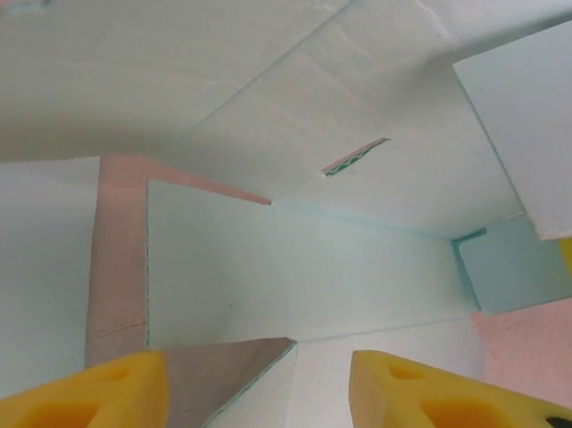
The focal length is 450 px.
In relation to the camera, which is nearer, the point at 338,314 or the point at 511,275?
the point at 338,314

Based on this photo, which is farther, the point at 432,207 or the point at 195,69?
the point at 432,207

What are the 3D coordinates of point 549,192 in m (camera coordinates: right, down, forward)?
(0.040, -0.003, 0.071)

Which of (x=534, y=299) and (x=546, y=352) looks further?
(x=546, y=352)

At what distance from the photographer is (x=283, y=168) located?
115 mm

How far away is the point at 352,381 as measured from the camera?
0.306 feet

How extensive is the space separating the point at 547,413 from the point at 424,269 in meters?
0.137

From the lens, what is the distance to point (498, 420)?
6.8 cm

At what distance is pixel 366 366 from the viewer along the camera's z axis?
0.273 ft

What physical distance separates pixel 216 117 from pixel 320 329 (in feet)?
0.250

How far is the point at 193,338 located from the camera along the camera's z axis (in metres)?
0.101

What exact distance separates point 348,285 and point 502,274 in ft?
0.359

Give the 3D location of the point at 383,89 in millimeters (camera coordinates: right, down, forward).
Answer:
(19, -25, 90)

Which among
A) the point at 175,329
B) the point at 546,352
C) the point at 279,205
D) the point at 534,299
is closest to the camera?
the point at 175,329

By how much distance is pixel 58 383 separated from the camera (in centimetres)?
7.3

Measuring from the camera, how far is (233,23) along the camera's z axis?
0.066 m

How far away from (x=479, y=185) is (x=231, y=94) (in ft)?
0.375

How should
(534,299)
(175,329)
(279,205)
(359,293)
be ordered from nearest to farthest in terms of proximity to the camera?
(175,329), (279,205), (359,293), (534,299)

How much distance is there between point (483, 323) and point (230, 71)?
366 mm

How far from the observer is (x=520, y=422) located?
0.065 meters

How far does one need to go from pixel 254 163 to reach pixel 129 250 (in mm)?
83

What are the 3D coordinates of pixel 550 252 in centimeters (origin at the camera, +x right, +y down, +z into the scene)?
(11.9, 1.7, 21.1)

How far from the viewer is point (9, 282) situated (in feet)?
0.454
